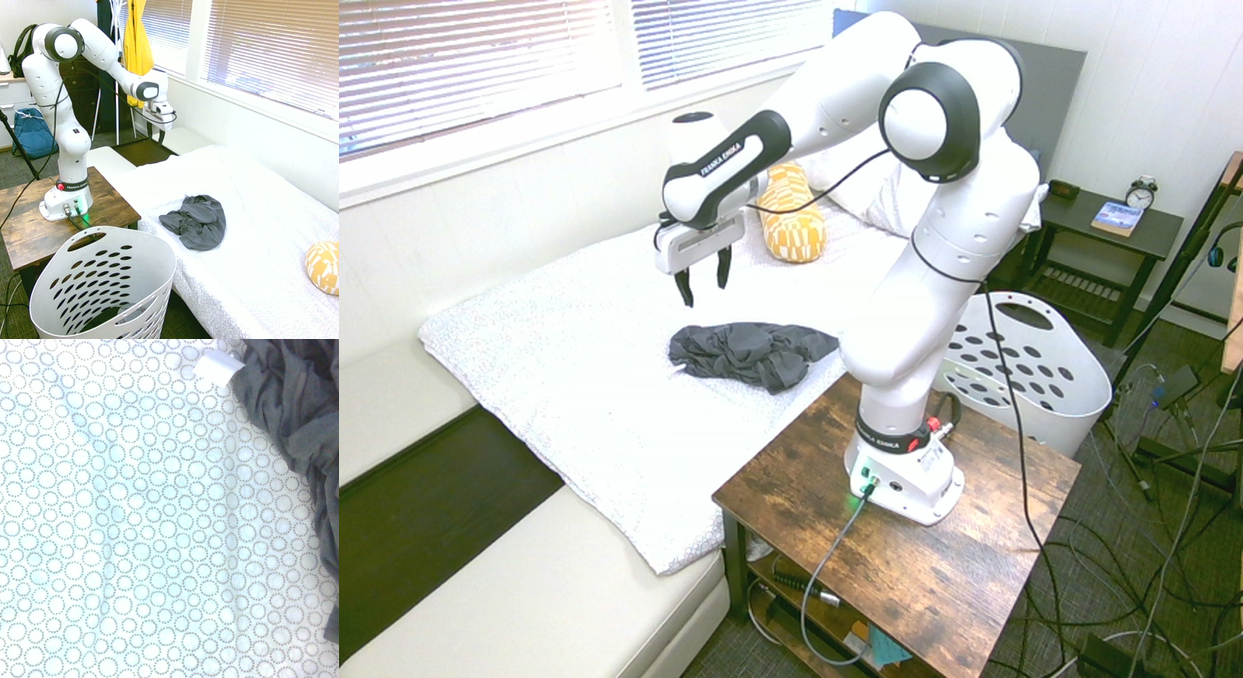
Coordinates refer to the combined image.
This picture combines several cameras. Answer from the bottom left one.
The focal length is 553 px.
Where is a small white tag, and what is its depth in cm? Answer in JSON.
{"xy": [218, 366], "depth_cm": 49.3}
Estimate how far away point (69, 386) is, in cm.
51.3
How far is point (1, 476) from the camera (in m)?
0.51
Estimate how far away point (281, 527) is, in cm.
51.1
